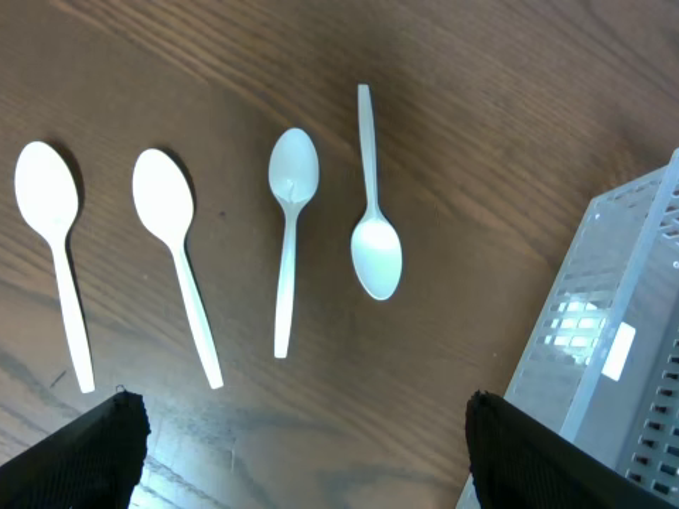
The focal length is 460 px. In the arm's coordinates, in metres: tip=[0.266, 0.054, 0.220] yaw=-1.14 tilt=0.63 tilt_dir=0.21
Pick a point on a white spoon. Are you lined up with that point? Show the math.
White spoon: at (293, 157)
Spot straight below the gripper: (247, 352)
Error right in the picture ~ 0.030 m
Error up in the picture ~ 0.141 m
Picture right, in the arm's axes = (cos(yaw), sin(yaw)) = (cos(-1.14), sin(-1.14)) = (0.418, -0.909)
Picture up, in the arm's axes = (-sin(yaw), cos(yaw)) = (0.909, 0.418)
Move = error right * picture right + error up * picture up = 0.030 * (0.418, -0.909) + 0.141 * (0.909, 0.418) = (0.141, 0.032) m
Target = tip + move = (0.266, 0.054) + (0.141, 0.032) = (0.407, 0.086) m
Length of the move = sqrt(0.141**2 + 0.032**2) = 0.145 m
Lined up (within 0.02 m)? 0.145 >= 0.02, so no
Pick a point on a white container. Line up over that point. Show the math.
White container: at (633, 375)
Spot straight below the gripper: (247, 352)
Error right in the picture ~ 0.301 m
Error up in the picture ~ -0.020 m
Picture right, in the arm's axes = (cos(yaw), sin(yaw)) = (cos(-1.14), sin(-1.14)) = (0.418, -0.909)
Picture up, in the arm's axes = (-sin(yaw), cos(yaw)) = (0.909, 0.418)
Move = error right * picture right + error up * picture up = 0.301 * (0.418, -0.909) + (-0.020) * (0.909, 0.418) = (0.108, -0.282) m
Target = tip + move = (0.266, 0.054) + (0.108, -0.282) = (0.374, -0.228) m
Length of the move = sqrt(0.108**2 + (-0.282)**2) = 0.302 m
Already lined up (within 0.02 m)? 0.302 >= 0.02, so no
